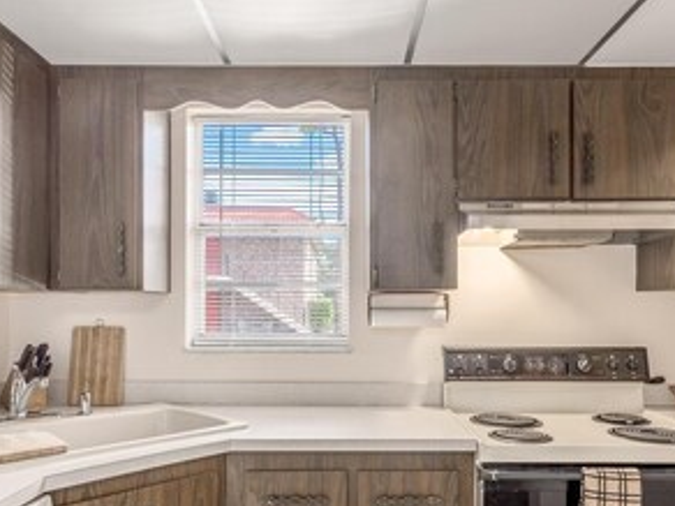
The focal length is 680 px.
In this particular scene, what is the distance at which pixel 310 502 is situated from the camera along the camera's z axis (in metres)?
2.08

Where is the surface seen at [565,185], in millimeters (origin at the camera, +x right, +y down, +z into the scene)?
(843, -237, 2577)

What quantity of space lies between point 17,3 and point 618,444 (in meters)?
2.26

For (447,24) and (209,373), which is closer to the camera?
(447,24)

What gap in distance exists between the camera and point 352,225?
291 cm

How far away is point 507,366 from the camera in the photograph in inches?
109

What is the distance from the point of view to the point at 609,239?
2751mm

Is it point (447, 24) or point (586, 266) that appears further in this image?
point (586, 266)

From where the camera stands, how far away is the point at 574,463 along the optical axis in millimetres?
2048

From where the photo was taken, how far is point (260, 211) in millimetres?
2930

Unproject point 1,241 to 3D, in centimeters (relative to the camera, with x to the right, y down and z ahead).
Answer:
(-106, -3, 215)

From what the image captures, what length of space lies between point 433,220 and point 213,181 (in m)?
0.96

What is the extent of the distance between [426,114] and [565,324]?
1054 millimetres

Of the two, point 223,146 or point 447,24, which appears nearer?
point 447,24

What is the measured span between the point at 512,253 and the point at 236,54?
136 centimetres

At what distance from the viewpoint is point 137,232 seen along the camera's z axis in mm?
2546

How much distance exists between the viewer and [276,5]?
6.93ft

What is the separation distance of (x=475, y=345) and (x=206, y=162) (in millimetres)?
1367

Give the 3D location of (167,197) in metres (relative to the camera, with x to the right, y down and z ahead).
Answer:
(-0.70, -0.22, 2.83)

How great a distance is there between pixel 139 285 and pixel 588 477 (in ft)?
5.48

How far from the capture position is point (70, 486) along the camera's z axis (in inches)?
66.5
